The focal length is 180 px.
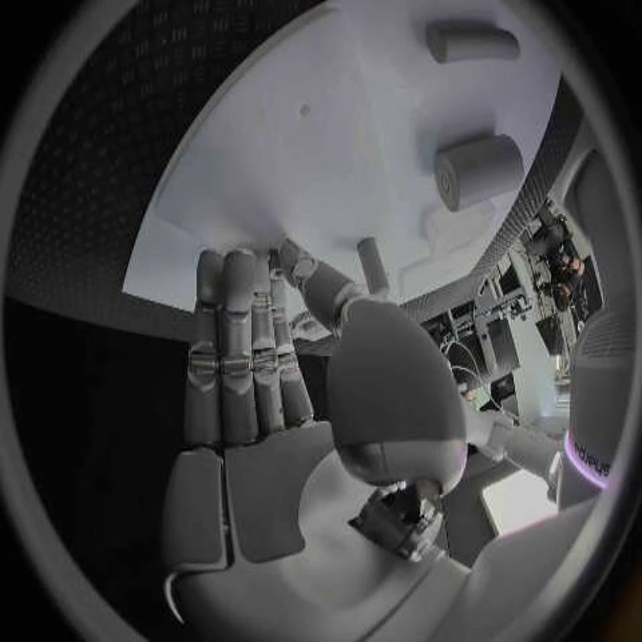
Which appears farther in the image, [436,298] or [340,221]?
[436,298]

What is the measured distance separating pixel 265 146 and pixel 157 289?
5.82 inches

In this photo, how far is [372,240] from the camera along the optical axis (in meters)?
0.132

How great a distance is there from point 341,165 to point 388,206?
0.173 feet

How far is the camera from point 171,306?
0.170 meters

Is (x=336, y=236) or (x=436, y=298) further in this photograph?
(x=436, y=298)

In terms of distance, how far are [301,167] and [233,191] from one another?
3.8cm

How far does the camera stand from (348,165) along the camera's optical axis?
0.283 feet

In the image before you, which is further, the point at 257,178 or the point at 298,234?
the point at 298,234

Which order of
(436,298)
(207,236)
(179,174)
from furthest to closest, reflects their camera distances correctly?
(436,298) → (207,236) → (179,174)

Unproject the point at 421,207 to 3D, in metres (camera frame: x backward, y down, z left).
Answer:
(-0.124, -0.075, -0.090)

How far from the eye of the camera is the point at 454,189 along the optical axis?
76 mm

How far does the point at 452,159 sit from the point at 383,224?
0.229 ft

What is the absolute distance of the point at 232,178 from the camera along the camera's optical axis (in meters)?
0.074

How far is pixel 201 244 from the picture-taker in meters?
0.105

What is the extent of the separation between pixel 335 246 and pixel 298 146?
81mm

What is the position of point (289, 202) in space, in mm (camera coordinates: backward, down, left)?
(-99, -57, 16)

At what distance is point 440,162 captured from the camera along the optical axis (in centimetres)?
7.8

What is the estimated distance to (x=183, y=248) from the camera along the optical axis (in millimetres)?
104

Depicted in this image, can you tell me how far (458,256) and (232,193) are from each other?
0.275 meters

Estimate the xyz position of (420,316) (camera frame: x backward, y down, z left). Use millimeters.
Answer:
(-551, -8, -359)

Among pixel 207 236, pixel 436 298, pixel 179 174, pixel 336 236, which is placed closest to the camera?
pixel 179 174

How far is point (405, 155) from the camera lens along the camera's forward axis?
0.275 ft
